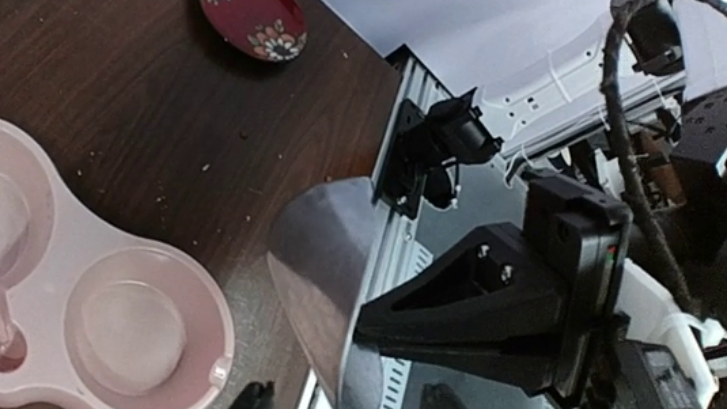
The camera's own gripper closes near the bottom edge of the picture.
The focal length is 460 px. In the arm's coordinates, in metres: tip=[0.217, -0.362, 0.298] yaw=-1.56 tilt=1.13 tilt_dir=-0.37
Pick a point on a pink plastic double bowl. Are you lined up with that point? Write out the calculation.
Pink plastic double bowl: at (64, 310)
Where the gripper would land if it went straight down: (117, 401)
Offset right in the image ~ -0.049 m
Offset up in the image ~ 0.051 m
Image right, in the arm's axes = (cos(yaw), sin(yaw)) = (cos(-1.56), sin(-1.56)) = (0.011, -1.000)
Image up, in the arm's axes = (-sin(yaw), cos(yaw)) = (1.000, 0.011)
Move = offset right * image right + offset up * image up = -0.049 * (0.011, -1.000) + 0.051 * (1.000, 0.011) = (0.050, 0.050) m
Goal = tip + move = (0.217, -0.362) + (0.050, 0.050) = (0.267, -0.312) m
Distance to move = sqrt(0.050**2 + 0.050**2) = 0.071 m
Lined up (within 0.02 m)? 0.071 >= 0.02, so no
